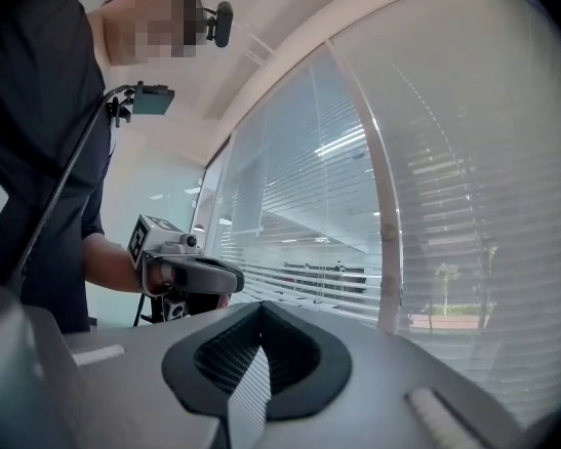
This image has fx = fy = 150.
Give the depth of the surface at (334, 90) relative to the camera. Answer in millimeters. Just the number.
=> 460
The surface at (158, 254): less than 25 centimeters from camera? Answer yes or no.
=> Yes
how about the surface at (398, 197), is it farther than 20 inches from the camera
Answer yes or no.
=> No
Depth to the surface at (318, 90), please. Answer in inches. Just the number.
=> 21.2
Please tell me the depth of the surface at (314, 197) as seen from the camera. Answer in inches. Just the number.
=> 18.2
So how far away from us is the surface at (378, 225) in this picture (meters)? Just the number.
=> 0.293
